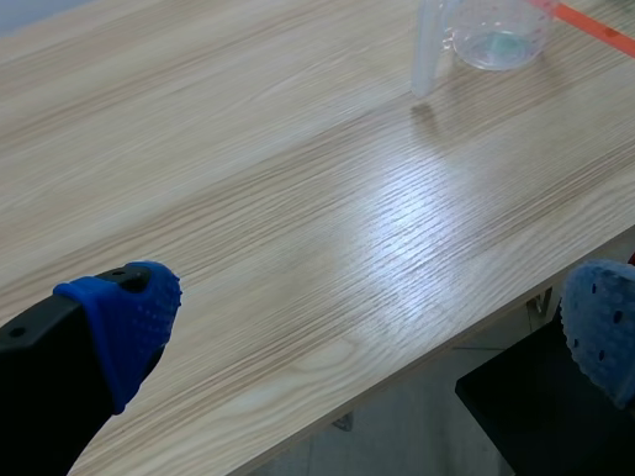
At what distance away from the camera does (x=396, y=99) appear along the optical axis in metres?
0.410

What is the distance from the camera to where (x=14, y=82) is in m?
0.517

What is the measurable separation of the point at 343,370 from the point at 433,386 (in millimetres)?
809

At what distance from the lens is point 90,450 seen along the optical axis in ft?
0.868

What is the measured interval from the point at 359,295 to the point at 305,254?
0.161 ft

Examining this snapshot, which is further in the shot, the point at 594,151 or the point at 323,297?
the point at 594,151

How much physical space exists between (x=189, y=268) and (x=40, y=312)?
254 mm

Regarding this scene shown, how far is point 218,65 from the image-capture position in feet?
1.575

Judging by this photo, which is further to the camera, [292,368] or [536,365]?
[536,365]

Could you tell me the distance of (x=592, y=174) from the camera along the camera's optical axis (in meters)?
0.331

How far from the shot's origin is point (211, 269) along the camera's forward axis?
0.330m

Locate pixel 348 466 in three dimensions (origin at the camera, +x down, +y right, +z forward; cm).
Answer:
(45.6, 6.1, 93.9)

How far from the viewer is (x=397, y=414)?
984 millimetres

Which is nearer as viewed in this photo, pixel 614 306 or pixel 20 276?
pixel 614 306

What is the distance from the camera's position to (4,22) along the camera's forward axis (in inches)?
27.70

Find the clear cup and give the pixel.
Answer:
(496, 21)

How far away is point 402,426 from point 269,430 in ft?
2.594

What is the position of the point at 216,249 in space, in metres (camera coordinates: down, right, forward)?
(0.008, -0.070, 0.340)
